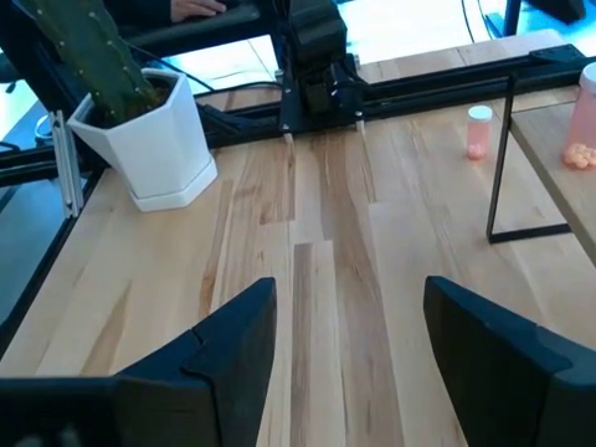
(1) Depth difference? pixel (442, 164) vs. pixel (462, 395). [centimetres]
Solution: approx. 41.5 cm
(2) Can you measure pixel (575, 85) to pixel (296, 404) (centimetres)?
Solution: approx. 57.1 cm
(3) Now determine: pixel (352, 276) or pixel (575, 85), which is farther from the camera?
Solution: pixel (575, 85)
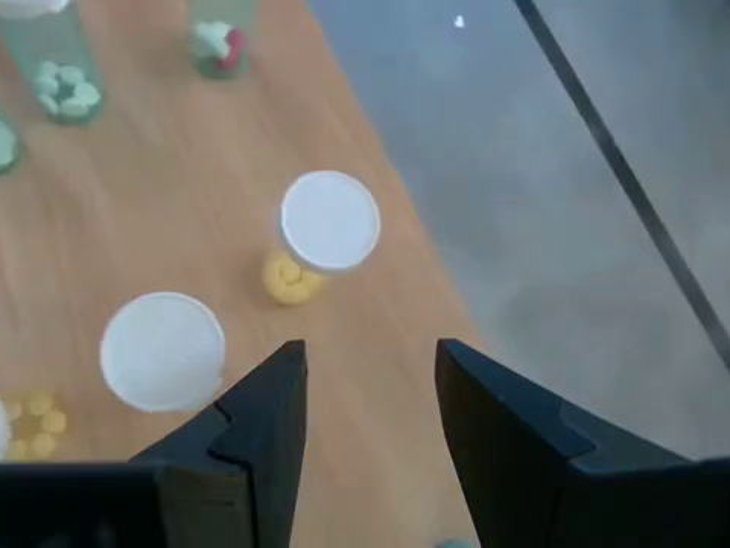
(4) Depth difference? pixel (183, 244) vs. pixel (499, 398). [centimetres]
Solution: approx. 9.5 cm
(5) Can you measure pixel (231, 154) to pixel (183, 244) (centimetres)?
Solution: approx. 4.0 cm
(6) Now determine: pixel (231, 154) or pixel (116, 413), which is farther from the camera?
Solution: pixel (231, 154)
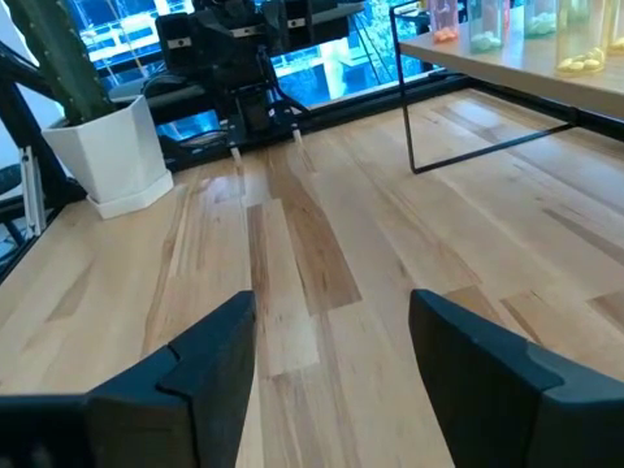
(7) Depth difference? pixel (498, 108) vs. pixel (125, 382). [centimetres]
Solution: approx. 55.7 cm
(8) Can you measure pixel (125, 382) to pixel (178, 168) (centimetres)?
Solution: approx. 69.8 cm
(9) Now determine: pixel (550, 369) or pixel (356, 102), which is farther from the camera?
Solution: pixel (356, 102)
